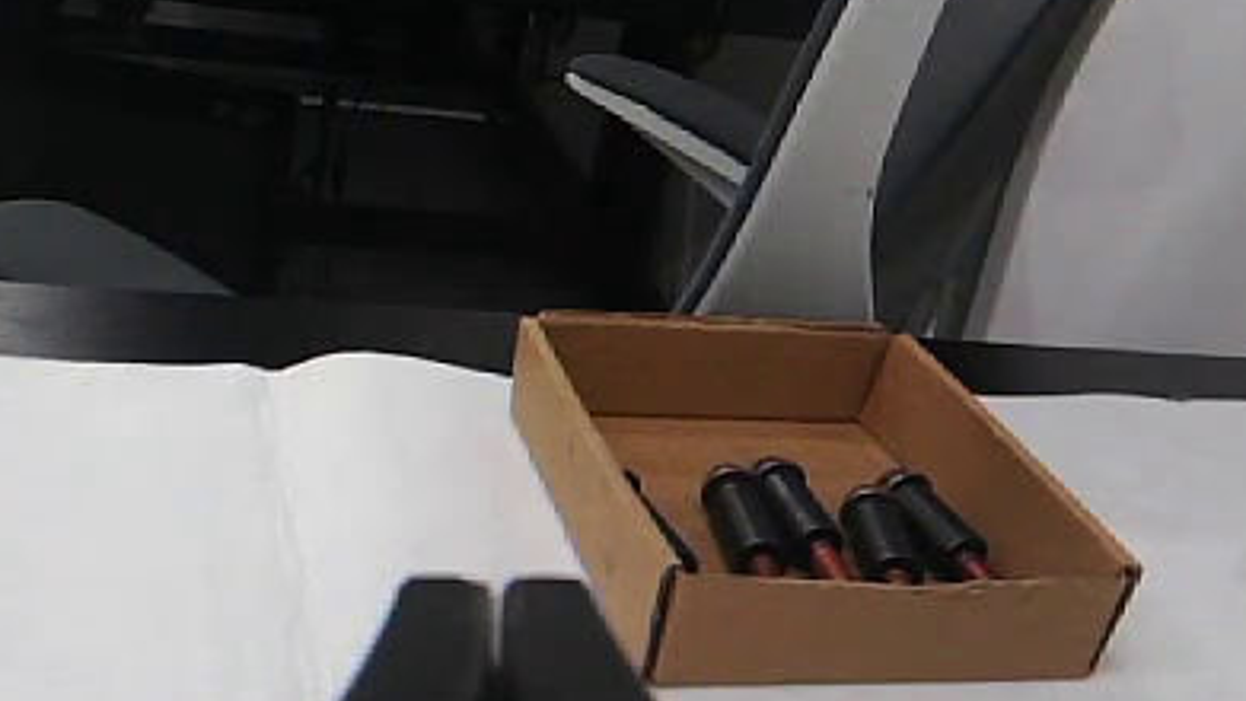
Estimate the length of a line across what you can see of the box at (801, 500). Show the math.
True span ≈ 16.6 cm
Edges: (556, 500), (1078, 500)
Apparent span = 1078 - 556 = 522 px
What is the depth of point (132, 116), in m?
1.881
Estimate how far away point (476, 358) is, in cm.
61.2
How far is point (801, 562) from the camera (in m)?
0.497
